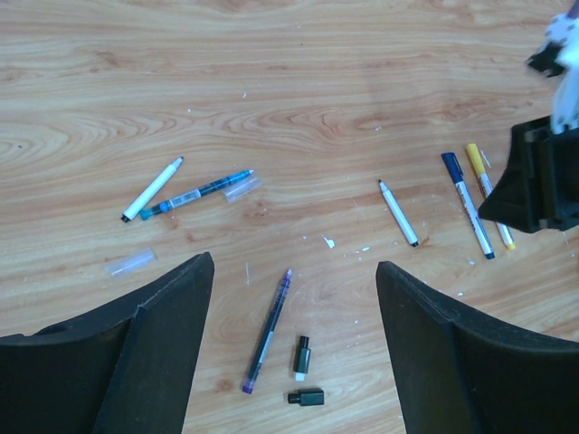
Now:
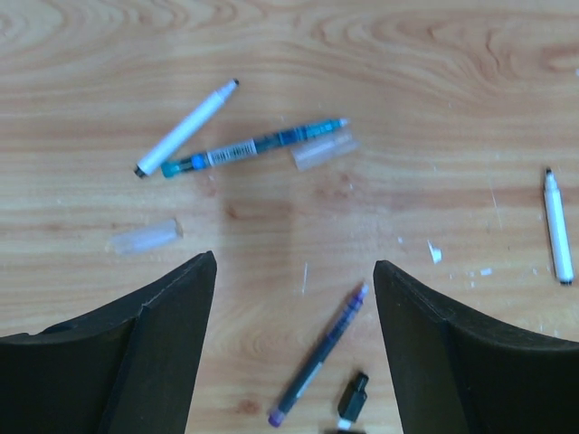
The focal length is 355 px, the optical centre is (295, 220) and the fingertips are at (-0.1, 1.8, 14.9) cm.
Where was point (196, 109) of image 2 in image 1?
[159, 176]
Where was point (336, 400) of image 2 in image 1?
[290, 364]
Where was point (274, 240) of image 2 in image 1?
[221, 251]
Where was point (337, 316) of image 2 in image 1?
[276, 294]
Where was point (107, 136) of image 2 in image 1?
[99, 201]
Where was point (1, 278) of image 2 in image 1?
[17, 315]
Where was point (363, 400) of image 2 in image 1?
[308, 355]
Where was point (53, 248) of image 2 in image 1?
[61, 283]
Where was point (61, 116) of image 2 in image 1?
[67, 193]
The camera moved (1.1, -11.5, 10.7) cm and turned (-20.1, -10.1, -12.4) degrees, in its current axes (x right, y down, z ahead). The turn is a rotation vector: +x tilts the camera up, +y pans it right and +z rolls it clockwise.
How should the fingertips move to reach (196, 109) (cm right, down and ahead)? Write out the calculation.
Match in image 1: (159, 176)
Lens distortion: small
With the camera's turn undone = (159, 176) rotated by (20.1, 10.1, 12.4) degrees = (242, 19)
Shift in y = 19 − 109 = -90 px
Pixels from centre = 19 − 220 = -201 px
Depth = (focal length × move down − pixels from centre × move ahead) / shift = (355 × (-11.5) − (-201) × 10.7) / (-90) = (-4082.5 − (-2150.7)) / (-90) = -1931.8 / (-90) = 21.5 cm
Right of the camera = (x − centre x) × depth / focal length = (196 − 295) × 21.5 / 355 = -6.0 cm
Down from the camera = (y − centre y) × depth / focal length = (109 − 220) × 21.5 / 355 = -6.7 cm
From the fingertips = (right, down, depth) − fingertips = (-6.0, -6.7, 21.5) − (-0.1, 1.8, 14.9) = (-5.9, -8.5, 6.6) cm
Between the fingers? no
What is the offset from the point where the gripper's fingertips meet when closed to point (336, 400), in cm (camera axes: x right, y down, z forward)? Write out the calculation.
Match in image 1: (290, 364)
Lens distortion: small
With the camera's turn undone = (290, 364) rotated by (20.1, 10.1, 12.4) degrees = (335, 236)
Shift in y = 236 − 400 = -164 px
Pixels from centre = 236 − 220 = 16 px
Depth = (focal length × move down − pixels from centre × move ahead) / shift = (355 × (-11.5) − 16 × 10.7) / (-164) = (-4082.5 − 171.2) / (-164) = -4253.7 / (-164) = 25.9 cm
Right of the camera ≈ 3.0 cm
Down from the camera ≈ 13.3 cm
From the fingertips = (right, down, depth) − fingertips = (3.0, 13.3, 25.9) − (-0.1, 1.8, 14.9) = (3.1, 11.5, 11.0) cm
Between the fingers? no
